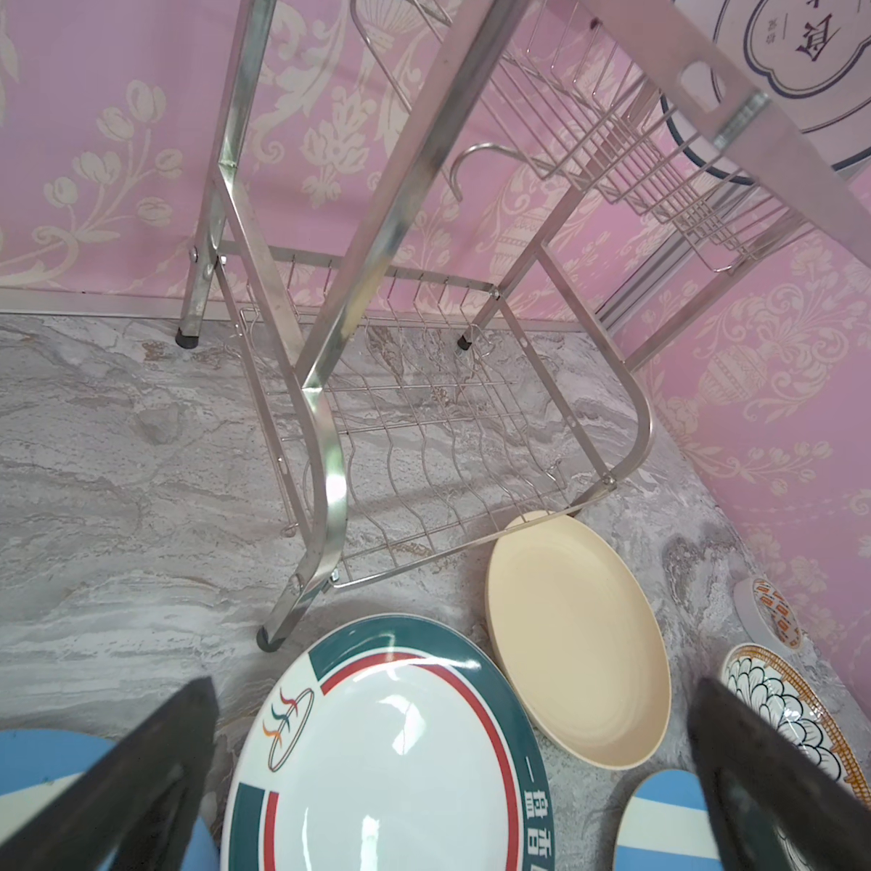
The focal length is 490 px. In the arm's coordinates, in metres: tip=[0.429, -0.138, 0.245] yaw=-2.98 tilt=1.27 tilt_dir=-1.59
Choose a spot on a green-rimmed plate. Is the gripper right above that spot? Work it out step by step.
Green-rimmed plate: pixel (392, 763)
Going straight down, the gripper lands at: (201, 837)
Offset right in the picture ≈ 0.098 m
Offset up in the picture ≈ 0.038 m
Picture right, in the arm's axes = (cos(yaw), sin(yaw)) = (cos(-2.98), sin(-2.98)) = (-0.987, -0.161)
Picture up, in the arm's axes = (-sin(yaw), cos(yaw)) = (0.161, -0.987)
Move = offset right * picture right + offset up * picture up = 0.098 * (-0.987, -0.161) + 0.038 * (0.161, -0.987) = (-0.091, -0.053) m
Target = tip + move = (0.429, -0.138) + (-0.091, -0.053) = (0.338, -0.191) m
Length of the move = sqrt((-0.091)^2 + (-0.053)^2) = 0.105 m
Lined up (within 0.02 m)? 0.105 >= 0.02, so no
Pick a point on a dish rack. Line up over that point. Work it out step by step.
Dish rack: pixel (367, 422)
Going straight down, the gripper lands at: (201, 837)
Offset right in the picture ≈ 0.051 m
Offset up in the picture ≈ 0.284 m
Picture right, in the arm's axes = (cos(yaw), sin(yaw)) = (cos(-2.98), sin(-2.98)) = (-0.987, -0.161)
Picture up, in the arm's axes = (-sin(yaw), cos(yaw)) = (0.161, -0.987)
Move = offset right * picture right + offset up * picture up = 0.051 * (-0.987, -0.161) + 0.284 * (0.161, -0.987) = (-0.005, -0.289) m
Target = tip + move = (0.429, -0.138) + (-0.005, -0.289) = (0.424, -0.427) m
Length of the move = sqrt((-0.005)^2 + (-0.289)^2) = 0.289 m
Lined up already (within 0.02 m)? 0.289 >= 0.02, so no
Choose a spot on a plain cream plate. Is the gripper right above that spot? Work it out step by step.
Plain cream plate: pixel (575, 633)
Going straight down, the gripper lands at: (201, 837)
Offset right in the picture ≈ 0.275 m
Offset up in the picture ≈ 0.149 m
Picture right, in the arm's axes = (cos(yaw), sin(yaw)) = (cos(-2.98), sin(-2.98)) = (-0.987, -0.161)
Picture up, in the arm's axes = (-sin(yaw), cos(yaw)) = (0.161, -0.987)
Move = offset right * picture right + offset up * picture up = 0.275 * (-0.987, -0.161) + 0.149 * (0.161, -0.987) = (-0.247, -0.191) m
Target = tip + move = (0.429, -0.138) + (-0.247, -0.191) = (0.182, -0.329) m
Length of the move = sqrt((-0.247)^2 + (-0.191)^2) = 0.312 m
Lined up (within 0.02 m)? 0.312 >= 0.02, so no
